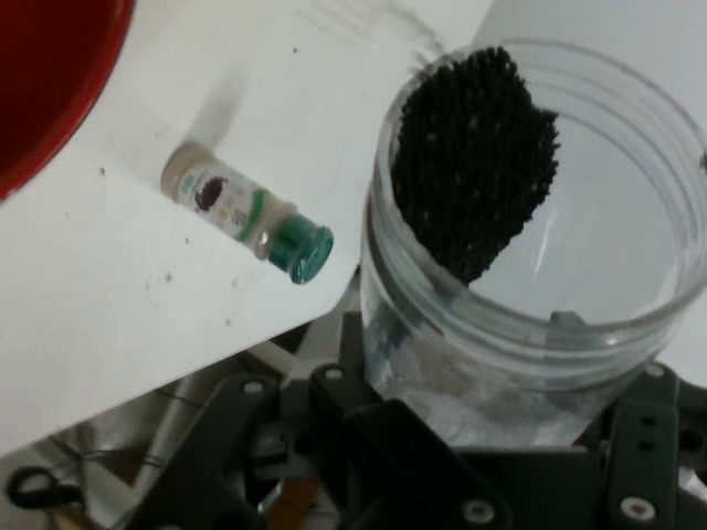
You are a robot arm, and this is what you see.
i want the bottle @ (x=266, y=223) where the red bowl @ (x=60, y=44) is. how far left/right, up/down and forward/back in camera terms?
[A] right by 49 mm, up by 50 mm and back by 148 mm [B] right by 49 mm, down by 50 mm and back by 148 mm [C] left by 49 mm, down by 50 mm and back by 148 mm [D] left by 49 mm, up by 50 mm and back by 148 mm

[D]

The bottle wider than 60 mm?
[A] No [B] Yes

[A]

